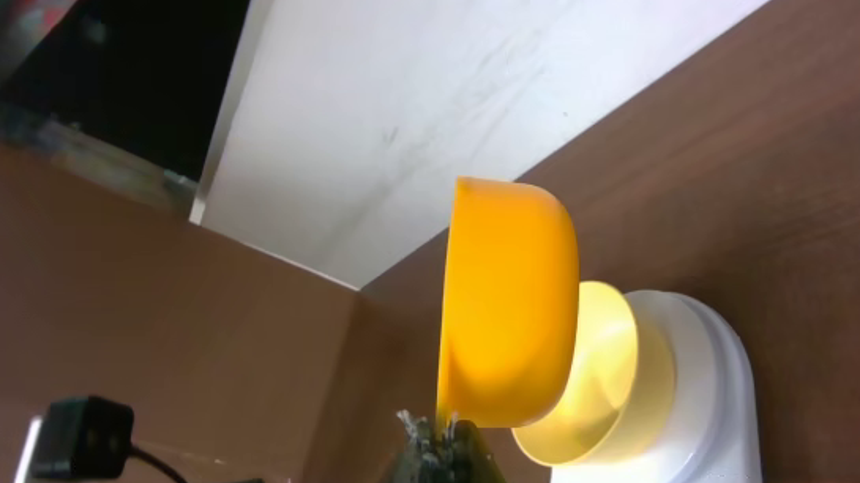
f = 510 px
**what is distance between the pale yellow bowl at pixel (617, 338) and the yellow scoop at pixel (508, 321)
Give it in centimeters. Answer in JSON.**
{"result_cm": 27.6}

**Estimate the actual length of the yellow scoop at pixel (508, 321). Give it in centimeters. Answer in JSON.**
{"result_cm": 5.2}

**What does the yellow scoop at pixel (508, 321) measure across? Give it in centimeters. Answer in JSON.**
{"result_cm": 2.8}

